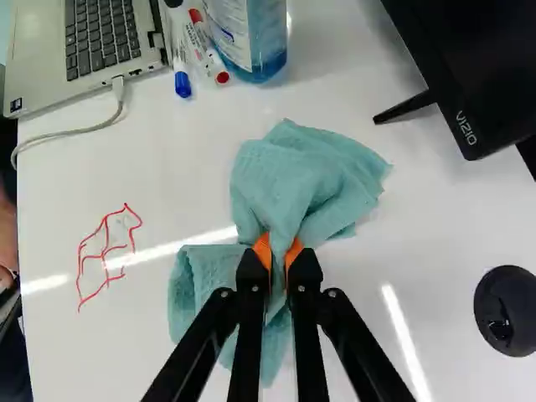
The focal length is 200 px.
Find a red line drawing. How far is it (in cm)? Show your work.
Pixel: (105, 225)
Edge pixels: (76, 286), (140, 218)
Apparent span = sqrt((140 - 76)^2 + (286 - 218)^2) = 93 px
Actual span: about 9.9 cm
Depth = focal length * actual span / apparent span = 200 * 9.9 / 93 = 21.3 cm
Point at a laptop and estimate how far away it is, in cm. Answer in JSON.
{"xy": [69, 45], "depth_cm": 26.0}
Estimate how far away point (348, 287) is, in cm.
20.3
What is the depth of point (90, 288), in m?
0.210
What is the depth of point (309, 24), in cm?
27.4
